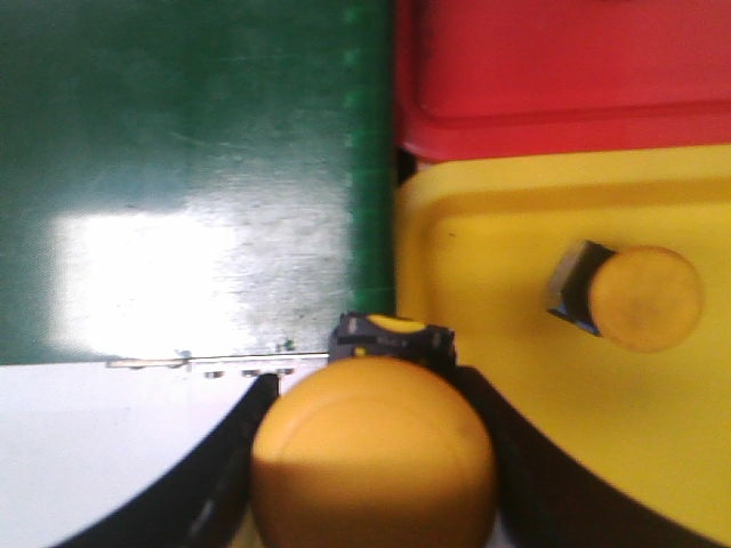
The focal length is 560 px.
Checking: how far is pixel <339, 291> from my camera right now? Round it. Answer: about 21 centimetres
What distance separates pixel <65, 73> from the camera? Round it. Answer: about 22 centimetres
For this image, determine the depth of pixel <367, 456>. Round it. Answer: about 8 centimetres
